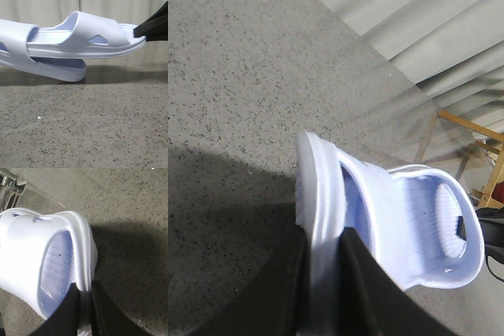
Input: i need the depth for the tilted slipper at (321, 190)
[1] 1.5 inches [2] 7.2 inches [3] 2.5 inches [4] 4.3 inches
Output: 4
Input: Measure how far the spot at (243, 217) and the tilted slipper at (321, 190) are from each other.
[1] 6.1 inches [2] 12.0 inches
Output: 1
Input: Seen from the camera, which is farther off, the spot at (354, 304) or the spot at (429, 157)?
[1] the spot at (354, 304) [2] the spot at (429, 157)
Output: 2
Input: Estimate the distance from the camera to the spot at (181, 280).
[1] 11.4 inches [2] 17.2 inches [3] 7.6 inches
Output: 3
